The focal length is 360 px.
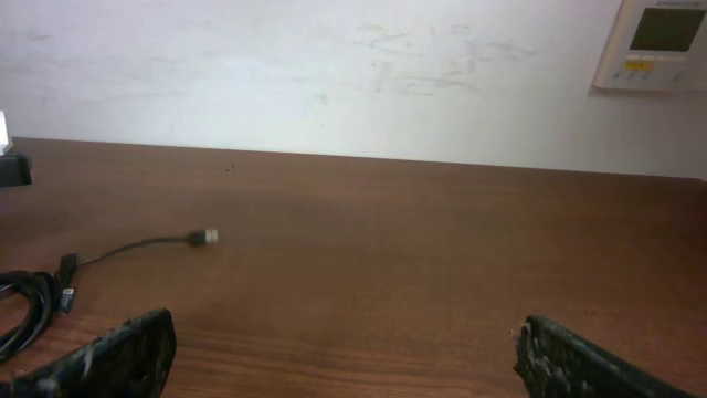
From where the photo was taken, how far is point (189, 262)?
1.214ft

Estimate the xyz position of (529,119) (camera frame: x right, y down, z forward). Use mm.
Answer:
(290, -128, 578)

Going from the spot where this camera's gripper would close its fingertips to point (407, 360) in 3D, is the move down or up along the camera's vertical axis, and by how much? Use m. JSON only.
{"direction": "down", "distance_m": 0.092}

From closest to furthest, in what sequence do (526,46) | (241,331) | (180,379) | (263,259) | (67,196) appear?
(180,379), (241,331), (263,259), (67,196), (526,46)

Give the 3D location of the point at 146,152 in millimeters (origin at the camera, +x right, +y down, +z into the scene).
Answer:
(-349, -80, 610)

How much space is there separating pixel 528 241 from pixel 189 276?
14.90 inches

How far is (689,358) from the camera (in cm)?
29.0

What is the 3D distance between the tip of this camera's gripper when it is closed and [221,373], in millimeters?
216

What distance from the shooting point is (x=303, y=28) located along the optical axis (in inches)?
21.03

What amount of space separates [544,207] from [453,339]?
0.292 metres

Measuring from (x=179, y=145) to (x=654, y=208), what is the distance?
761mm

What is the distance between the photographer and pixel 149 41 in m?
0.557

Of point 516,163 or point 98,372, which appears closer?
point 98,372

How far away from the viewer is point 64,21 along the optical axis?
55.1 centimetres

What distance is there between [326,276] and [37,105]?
632mm

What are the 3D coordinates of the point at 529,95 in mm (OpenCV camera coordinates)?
(281, -162, 560)

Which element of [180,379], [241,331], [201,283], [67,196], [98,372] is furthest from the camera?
[67,196]

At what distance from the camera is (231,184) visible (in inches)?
20.55

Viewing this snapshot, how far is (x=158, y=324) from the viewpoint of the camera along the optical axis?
8.6cm

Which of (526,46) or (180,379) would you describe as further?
(526,46)

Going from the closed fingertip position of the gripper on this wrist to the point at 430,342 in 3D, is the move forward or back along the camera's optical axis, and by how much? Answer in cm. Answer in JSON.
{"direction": "forward", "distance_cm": 20.1}

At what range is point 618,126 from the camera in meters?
0.573

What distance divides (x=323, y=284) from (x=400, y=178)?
25.9cm

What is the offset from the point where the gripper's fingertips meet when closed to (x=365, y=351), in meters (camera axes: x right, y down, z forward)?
(0.012, 0.086, 0.191)

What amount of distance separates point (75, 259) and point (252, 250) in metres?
0.178

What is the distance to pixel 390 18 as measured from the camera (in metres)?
0.520

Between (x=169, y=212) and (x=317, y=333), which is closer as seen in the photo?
(x=317, y=333)
